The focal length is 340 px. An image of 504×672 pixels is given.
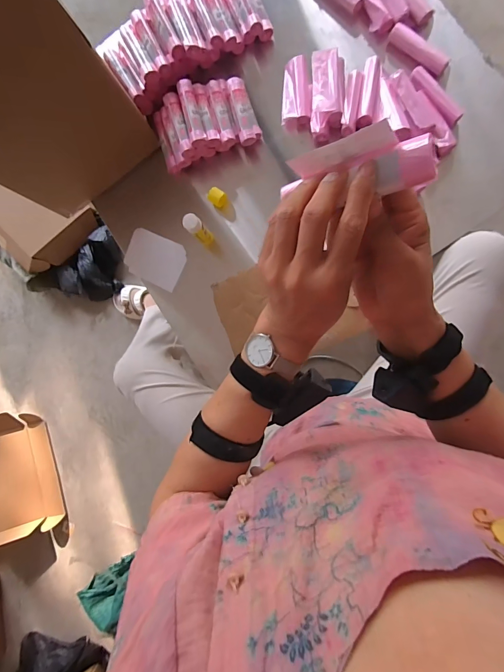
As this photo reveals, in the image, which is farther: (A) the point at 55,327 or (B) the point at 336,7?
(A) the point at 55,327

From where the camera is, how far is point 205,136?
0.653 meters

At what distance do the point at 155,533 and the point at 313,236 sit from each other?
300 mm

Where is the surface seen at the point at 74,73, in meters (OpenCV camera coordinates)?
(-0.264, -0.392, 0.497)

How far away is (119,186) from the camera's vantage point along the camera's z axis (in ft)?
2.478

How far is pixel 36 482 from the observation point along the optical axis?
1.350 m

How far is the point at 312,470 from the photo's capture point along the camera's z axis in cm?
32.1

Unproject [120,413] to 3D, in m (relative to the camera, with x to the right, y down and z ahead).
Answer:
(-0.484, 0.283, 1.258)

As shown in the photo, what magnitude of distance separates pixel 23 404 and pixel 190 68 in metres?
1.266

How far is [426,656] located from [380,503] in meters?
0.092

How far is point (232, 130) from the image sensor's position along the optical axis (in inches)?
26.35

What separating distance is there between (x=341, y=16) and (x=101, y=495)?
5.154ft

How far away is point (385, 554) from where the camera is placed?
0.726 feet

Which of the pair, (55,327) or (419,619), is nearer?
(419,619)

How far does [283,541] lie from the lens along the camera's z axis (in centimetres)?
25.0

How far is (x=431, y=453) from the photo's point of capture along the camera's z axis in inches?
11.64

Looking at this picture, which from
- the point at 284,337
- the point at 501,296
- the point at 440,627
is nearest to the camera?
the point at 440,627

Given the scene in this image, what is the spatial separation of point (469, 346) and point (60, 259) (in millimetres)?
1279

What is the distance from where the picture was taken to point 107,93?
546mm

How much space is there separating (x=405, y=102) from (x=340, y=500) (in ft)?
2.268

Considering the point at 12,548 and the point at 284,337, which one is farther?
the point at 12,548

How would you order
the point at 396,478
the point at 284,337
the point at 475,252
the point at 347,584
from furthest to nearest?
the point at 475,252
the point at 284,337
the point at 396,478
the point at 347,584

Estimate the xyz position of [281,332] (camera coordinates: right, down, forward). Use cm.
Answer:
(2.9, -0.3, 32.3)
